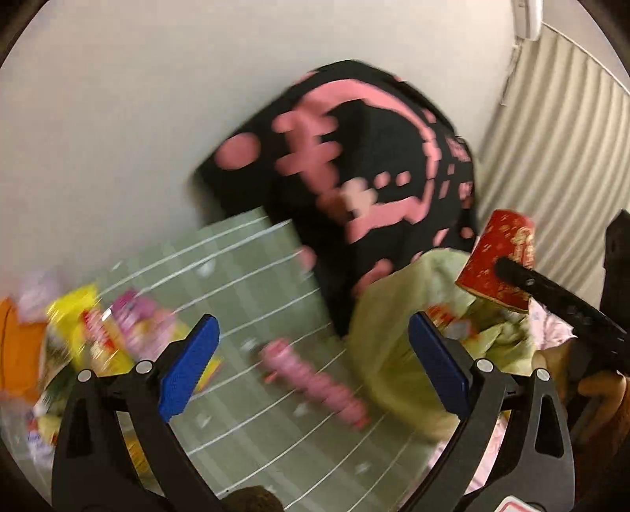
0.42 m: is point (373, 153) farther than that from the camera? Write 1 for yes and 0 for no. 0
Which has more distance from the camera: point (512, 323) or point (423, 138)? Point (423, 138)
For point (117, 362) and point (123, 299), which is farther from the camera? Point (123, 299)
